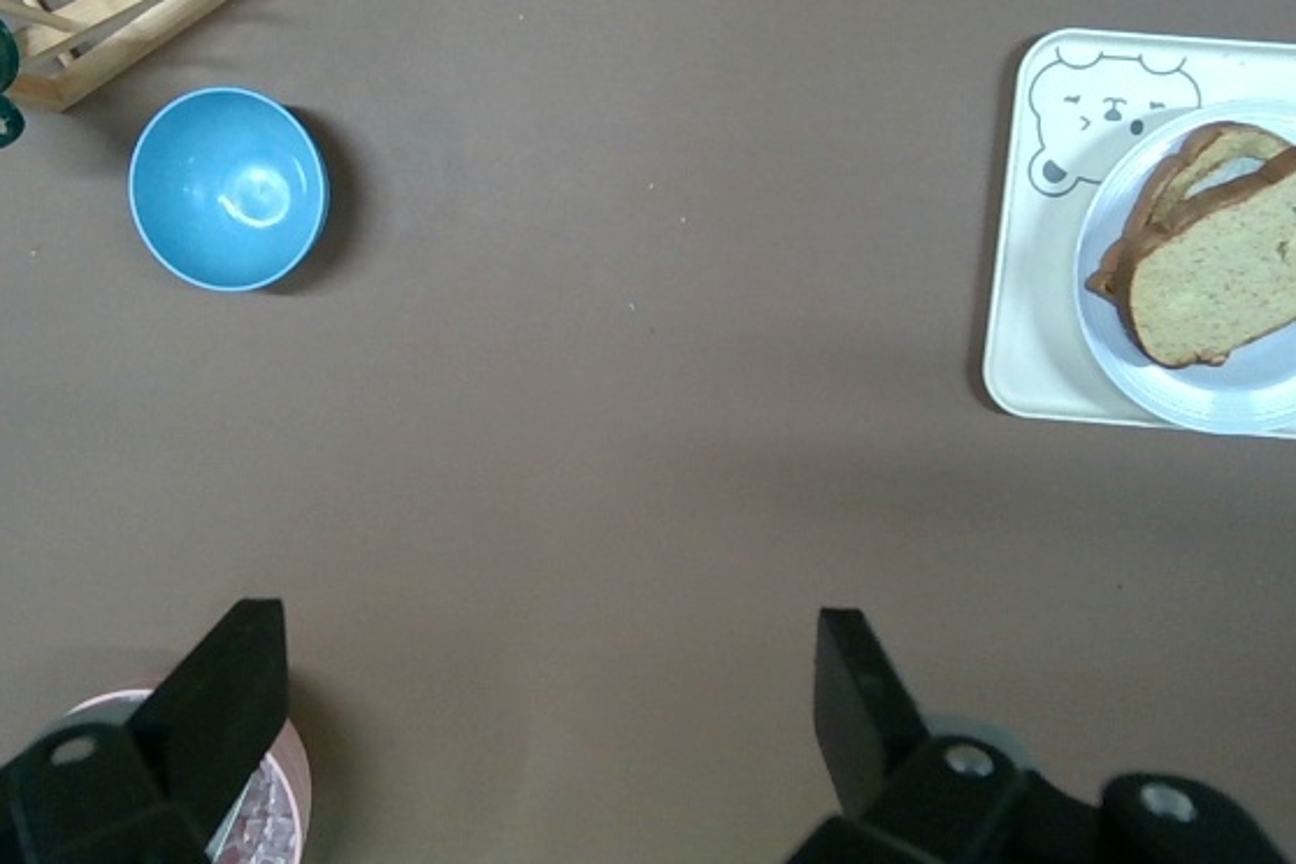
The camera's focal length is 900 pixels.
If this photo were rotated a quarter turn anticlockwise, which part would the plate seen at (1283, 377) end up in, bottom or top?
top
Which side edge of the frame is the blue bowl seen at (228, 191) closest to: right or left?
left
